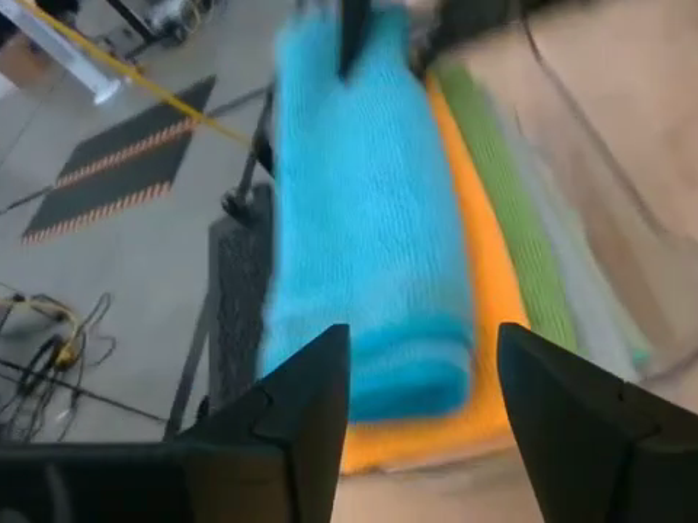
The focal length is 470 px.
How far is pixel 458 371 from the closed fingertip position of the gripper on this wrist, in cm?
3.7

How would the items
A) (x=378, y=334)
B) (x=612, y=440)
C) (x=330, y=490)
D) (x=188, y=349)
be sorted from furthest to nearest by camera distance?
(x=188, y=349), (x=378, y=334), (x=330, y=490), (x=612, y=440)

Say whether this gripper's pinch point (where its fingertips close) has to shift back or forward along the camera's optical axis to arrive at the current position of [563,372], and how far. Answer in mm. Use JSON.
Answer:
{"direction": "back", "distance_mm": 32}

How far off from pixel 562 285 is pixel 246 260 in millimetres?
770

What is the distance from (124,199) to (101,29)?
187.2 centimetres

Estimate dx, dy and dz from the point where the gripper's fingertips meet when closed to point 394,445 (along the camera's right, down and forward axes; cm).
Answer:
(-0.3, 3.9, 4.0)

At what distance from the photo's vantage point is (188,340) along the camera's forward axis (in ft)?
5.84

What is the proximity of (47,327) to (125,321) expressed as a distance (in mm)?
587

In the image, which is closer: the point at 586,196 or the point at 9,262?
the point at 586,196

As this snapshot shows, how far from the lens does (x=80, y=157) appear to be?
3366mm

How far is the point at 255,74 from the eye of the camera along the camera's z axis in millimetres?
2636

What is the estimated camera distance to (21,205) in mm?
3478

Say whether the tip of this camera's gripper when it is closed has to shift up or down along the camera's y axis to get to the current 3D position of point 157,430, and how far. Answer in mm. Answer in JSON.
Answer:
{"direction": "down", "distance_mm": 549}

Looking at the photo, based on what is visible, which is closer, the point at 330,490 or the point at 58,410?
the point at 330,490

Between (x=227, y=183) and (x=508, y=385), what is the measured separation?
7.334 feet

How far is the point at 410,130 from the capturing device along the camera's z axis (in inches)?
7.84

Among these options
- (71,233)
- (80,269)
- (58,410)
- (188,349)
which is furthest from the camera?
(71,233)

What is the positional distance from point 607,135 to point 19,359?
8.880 feet

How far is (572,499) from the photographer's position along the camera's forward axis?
71 mm

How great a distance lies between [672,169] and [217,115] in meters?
2.64

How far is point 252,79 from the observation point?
2.61 m

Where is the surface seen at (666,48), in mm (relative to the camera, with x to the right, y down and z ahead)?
(222, -149, 312)

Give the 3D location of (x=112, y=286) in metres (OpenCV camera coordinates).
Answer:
(-1.099, 0.120, 2.275)

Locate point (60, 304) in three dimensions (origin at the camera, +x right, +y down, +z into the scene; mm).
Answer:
(-1421, 213, 2417)

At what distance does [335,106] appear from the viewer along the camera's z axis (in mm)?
230

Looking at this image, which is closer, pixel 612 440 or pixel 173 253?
pixel 612 440

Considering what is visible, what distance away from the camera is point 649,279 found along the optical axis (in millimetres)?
238
